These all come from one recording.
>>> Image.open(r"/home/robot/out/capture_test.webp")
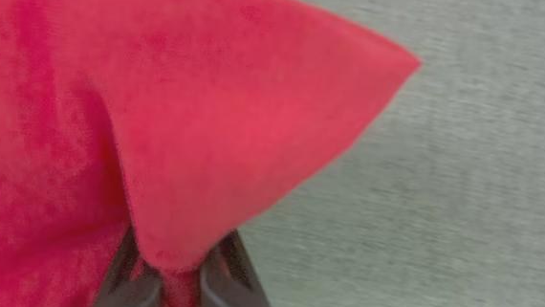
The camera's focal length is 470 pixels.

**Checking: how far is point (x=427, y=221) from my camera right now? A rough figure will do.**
Point (x=427, y=221) sits about 6 inches away.

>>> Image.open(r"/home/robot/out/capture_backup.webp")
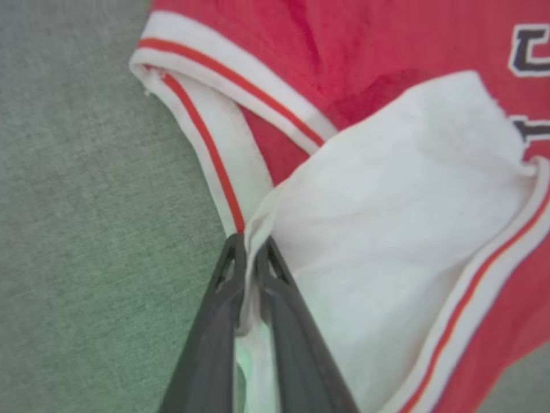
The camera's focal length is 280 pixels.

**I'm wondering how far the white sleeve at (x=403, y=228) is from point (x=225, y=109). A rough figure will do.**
Roughly 3 inches.

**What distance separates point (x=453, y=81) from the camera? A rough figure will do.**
4 inches, roughly.

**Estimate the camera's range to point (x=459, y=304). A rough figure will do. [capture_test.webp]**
6 inches from the camera.

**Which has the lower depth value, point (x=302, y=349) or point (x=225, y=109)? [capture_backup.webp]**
Point (x=302, y=349), I think.

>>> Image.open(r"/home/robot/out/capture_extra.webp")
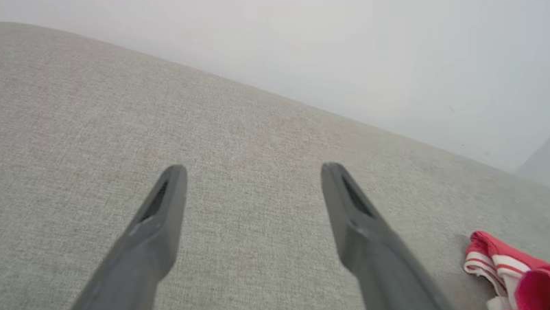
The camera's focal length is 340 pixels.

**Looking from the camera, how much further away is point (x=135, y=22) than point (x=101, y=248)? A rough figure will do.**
13 inches behind.

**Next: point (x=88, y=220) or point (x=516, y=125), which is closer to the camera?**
Should be point (x=88, y=220).

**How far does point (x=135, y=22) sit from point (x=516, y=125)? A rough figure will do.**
Around 31 inches.

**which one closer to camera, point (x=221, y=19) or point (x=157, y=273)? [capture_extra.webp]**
Pretty sure it's point (x=157, y=273).

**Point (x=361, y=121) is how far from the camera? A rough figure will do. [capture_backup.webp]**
I'd estimate 4 inches.

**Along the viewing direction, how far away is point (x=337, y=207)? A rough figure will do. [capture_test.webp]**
Looks like 6 inches.

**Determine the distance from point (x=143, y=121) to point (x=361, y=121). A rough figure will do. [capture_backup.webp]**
About 3 inches.

